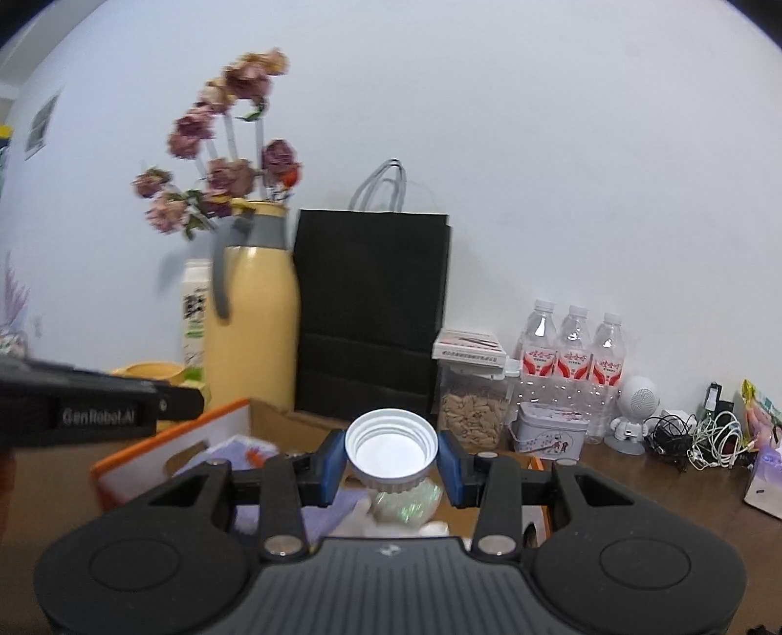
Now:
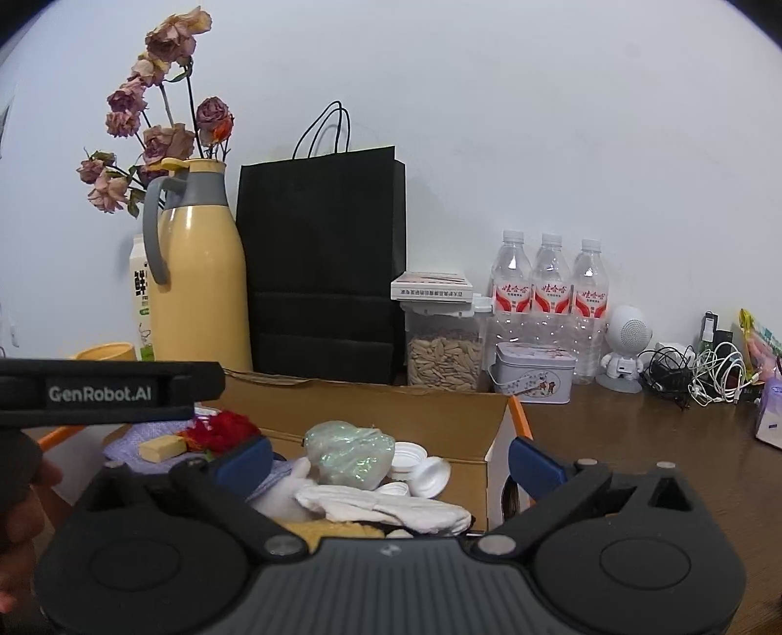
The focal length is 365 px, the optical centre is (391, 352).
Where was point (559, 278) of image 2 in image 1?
[581, 346]
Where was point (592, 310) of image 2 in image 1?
[607, 379]
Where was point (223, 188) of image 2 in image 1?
[284, 232]
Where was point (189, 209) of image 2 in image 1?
[253, 249]
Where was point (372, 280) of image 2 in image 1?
[415, 336]
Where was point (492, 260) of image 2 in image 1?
[522, 325]
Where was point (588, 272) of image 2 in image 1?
[607, 343]
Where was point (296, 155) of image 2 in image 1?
[353, 206]
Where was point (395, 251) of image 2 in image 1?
[438, 311]
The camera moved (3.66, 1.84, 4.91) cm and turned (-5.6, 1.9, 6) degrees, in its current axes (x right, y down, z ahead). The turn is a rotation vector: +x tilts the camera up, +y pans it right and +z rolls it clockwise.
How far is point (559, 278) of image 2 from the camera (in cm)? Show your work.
Match in image 1: (581, 346)
Lens distortion: too large to triangulate
Depth by eye ≈ 50.3 cm
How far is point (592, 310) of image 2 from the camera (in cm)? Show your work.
Match in image 1: (607, 379)
Lens distortion: too large to triangulate
Depth by eye ≈ 47.9 cm
